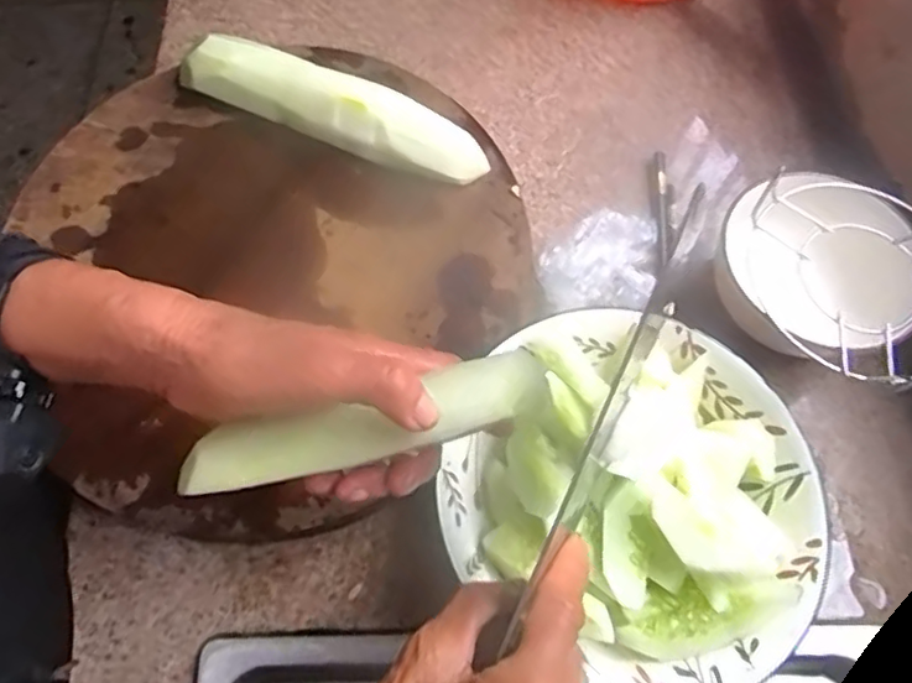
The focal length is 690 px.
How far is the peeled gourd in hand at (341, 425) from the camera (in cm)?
29.9
